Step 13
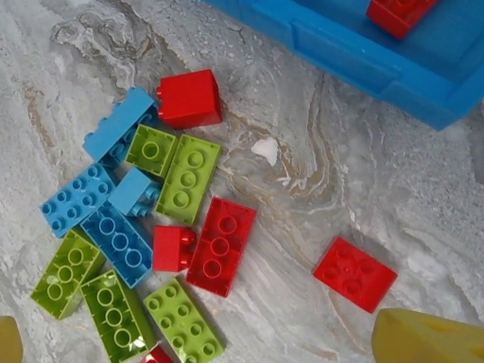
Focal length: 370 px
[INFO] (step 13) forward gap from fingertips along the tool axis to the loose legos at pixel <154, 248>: 15 cm
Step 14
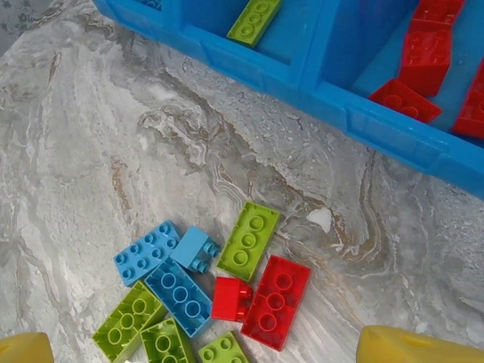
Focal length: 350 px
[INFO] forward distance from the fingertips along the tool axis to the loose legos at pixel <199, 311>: 14 cm
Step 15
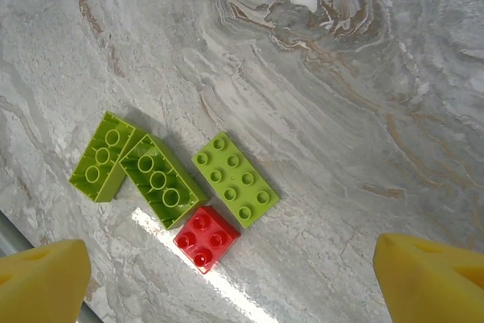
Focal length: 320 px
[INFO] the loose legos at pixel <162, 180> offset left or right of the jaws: 5 cm to the left
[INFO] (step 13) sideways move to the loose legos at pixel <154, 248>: 3 cm to the left
